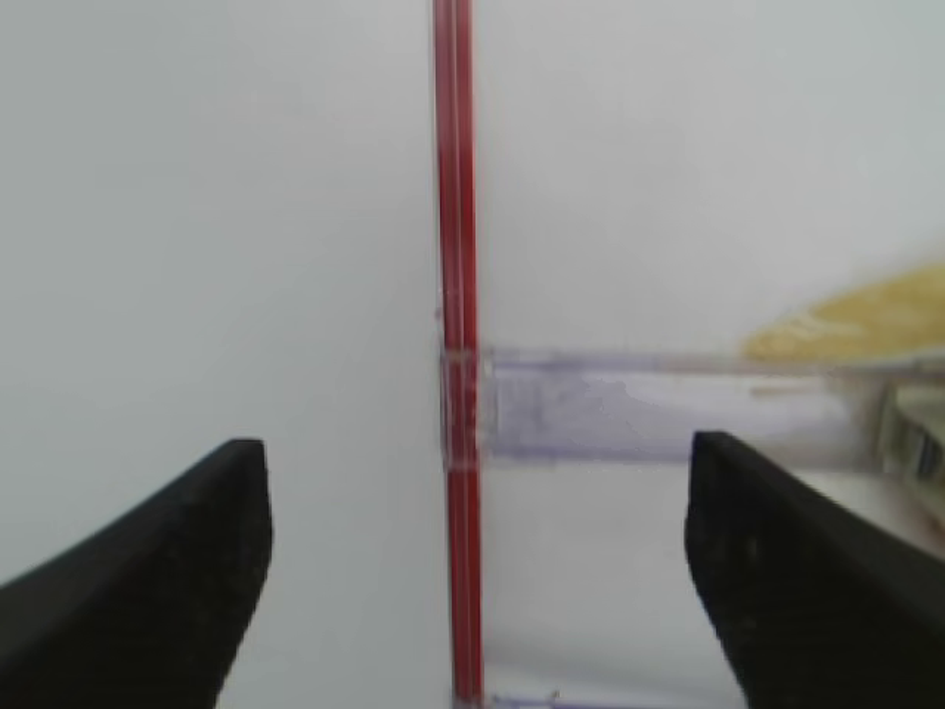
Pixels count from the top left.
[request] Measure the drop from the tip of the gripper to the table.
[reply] 109 millimeters
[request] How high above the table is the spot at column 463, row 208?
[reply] 0 millimeters
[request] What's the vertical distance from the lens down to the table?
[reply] 213 millimeters
